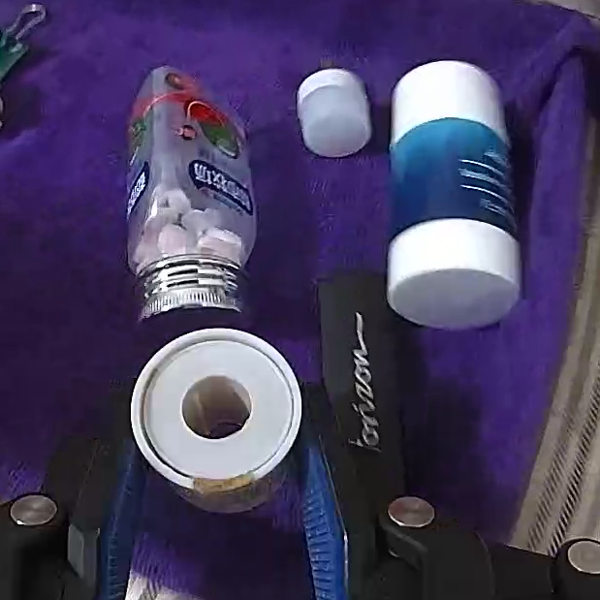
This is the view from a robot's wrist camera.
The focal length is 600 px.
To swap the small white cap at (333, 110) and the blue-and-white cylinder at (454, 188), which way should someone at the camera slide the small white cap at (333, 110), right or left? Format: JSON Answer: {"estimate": "right"}
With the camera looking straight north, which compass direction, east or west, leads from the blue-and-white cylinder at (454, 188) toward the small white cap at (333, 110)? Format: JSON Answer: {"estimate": "west"}
